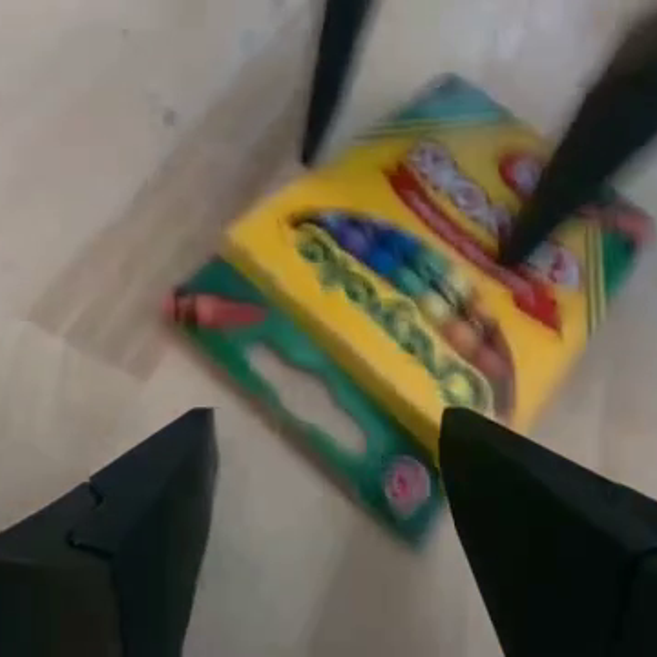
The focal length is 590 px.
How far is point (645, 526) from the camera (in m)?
0.063
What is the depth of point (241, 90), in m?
0.165
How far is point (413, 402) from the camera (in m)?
0.122
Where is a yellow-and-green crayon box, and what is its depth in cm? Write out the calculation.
Location: (453, 331)
Opposite edges: (347, 153), (570, 363)
Size in the image = sqrt((570 - 347)^2 + (363 - 153)^2) = 306 px
Real size ≈ 7.4 cm
Depth = focal length * real size / size in the image = 590 * 7.4 / 306 = 14.3 cm
